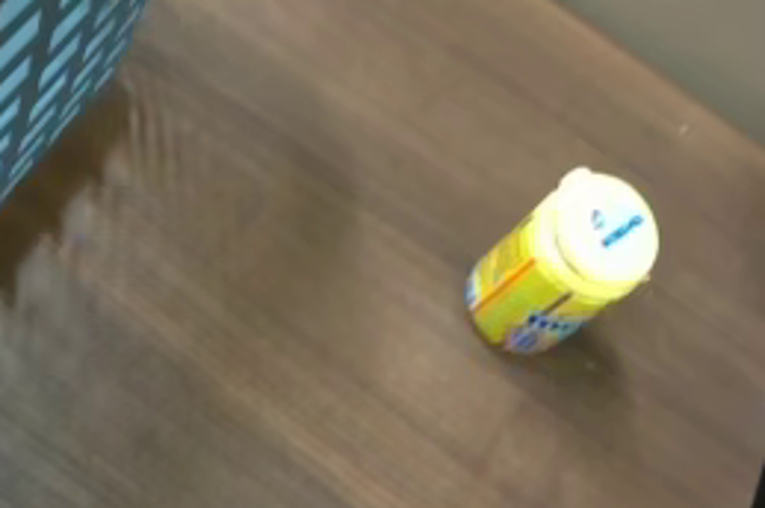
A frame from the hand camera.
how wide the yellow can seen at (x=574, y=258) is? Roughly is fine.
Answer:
51 millimetres
